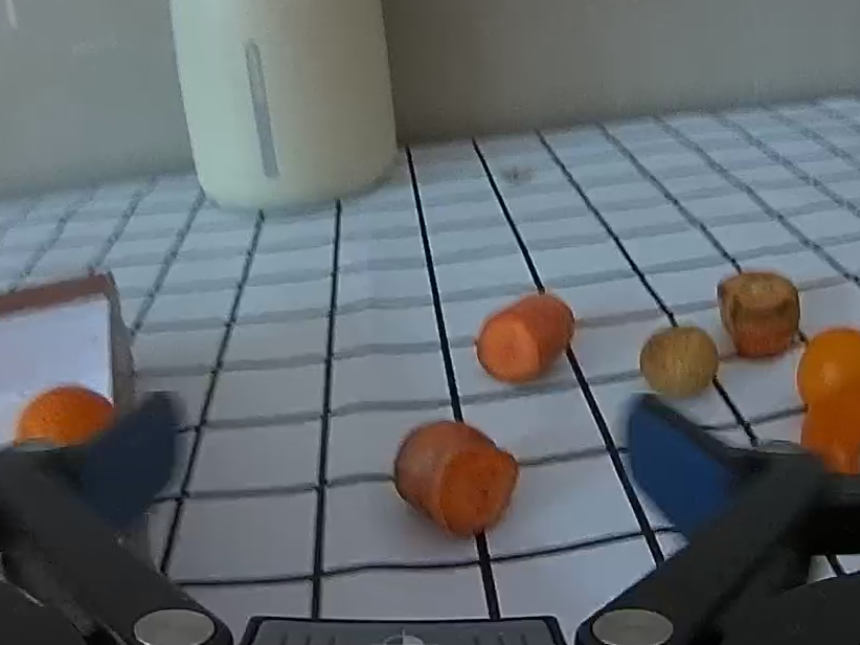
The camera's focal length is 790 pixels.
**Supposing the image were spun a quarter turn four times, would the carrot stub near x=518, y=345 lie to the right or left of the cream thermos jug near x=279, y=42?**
Right.

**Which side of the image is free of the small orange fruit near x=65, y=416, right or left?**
Right.

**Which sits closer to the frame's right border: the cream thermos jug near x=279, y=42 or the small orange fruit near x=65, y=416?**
The cream thermos jug.

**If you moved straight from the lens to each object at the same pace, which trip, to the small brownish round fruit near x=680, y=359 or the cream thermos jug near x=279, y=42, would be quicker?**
The small brownish round fruit.

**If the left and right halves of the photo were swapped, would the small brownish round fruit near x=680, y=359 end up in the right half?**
No.

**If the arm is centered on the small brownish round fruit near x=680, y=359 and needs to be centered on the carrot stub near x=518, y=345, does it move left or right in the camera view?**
Left.

